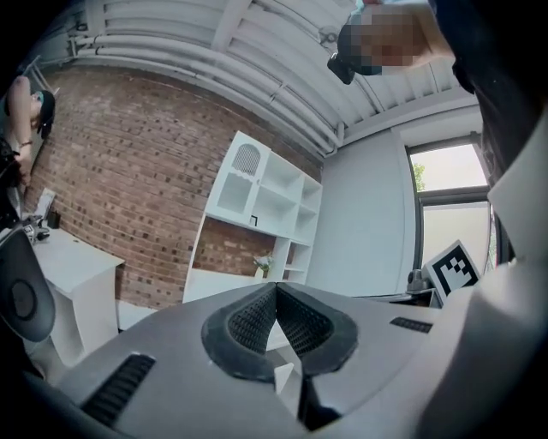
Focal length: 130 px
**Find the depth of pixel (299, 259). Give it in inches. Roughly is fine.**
Pixel (299, 259) sits about 50 in away.

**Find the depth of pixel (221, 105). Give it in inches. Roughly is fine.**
Pixel (221, 105) sits about 41 in away.

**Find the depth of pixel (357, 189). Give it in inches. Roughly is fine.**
Pixel (357, 189) sits about 51 in away.

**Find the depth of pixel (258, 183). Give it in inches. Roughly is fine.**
Pixel (258, 183) sits about 36 in away.

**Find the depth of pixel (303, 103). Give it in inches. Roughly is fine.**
Pixel (303, 103) sits about 51 in away.

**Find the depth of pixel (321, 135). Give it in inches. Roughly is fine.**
Pixel (321, 135) sits about 56 in away.

